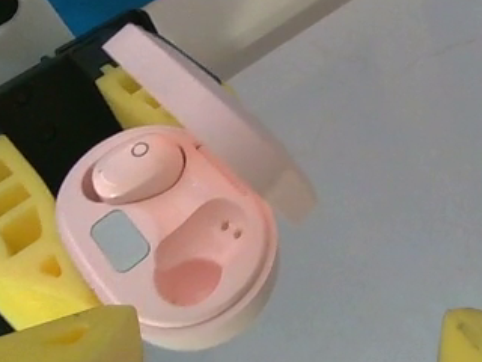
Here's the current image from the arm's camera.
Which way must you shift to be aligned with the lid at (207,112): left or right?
Left.
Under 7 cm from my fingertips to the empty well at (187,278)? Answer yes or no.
Yes.
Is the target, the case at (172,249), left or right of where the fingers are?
Left.
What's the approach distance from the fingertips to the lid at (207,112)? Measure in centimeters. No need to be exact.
3 cm.
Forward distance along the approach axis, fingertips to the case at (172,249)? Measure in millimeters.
30 mm.
